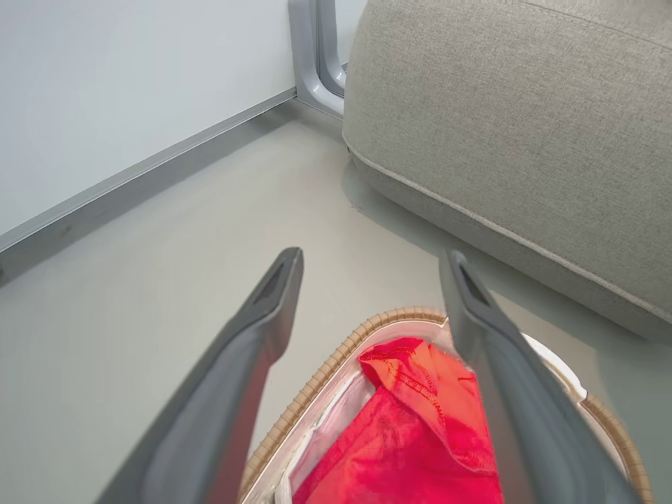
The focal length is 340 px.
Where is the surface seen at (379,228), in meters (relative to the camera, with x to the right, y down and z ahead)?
(0.066, -0.035, 0.515)

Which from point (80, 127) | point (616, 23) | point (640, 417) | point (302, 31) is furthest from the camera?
point (302, 31)

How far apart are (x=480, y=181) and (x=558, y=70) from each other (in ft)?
0.39

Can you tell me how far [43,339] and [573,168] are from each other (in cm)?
53.9

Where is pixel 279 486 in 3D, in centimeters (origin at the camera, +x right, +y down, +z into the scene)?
(-3.5, 14.8, 22.0)

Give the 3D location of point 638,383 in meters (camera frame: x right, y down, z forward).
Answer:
(0.337, 0.148, 0.354)

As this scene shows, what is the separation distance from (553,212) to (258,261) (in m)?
0.34

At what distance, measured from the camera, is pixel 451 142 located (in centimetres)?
34.2

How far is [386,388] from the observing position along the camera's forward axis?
9.48 inches

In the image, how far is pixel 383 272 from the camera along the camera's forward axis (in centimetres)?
46.1

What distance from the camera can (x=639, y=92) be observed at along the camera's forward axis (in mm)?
235

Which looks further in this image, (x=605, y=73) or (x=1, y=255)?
(x=1, y=255)

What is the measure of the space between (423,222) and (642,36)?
33.7cm

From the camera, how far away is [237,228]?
1.593 feet

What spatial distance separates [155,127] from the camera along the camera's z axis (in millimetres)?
481

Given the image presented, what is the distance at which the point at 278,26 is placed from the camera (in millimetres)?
544

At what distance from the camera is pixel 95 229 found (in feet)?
1.51

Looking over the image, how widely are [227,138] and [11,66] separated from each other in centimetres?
31.3

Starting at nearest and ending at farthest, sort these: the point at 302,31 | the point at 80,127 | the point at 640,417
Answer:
1. the point at 640,417
2. the point at 80,127
3. the point at 302,31

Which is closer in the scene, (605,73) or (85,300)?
(605,73)

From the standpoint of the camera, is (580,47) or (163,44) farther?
(163,44)

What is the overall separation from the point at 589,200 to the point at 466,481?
0.815ft

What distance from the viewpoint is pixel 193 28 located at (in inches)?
17.50
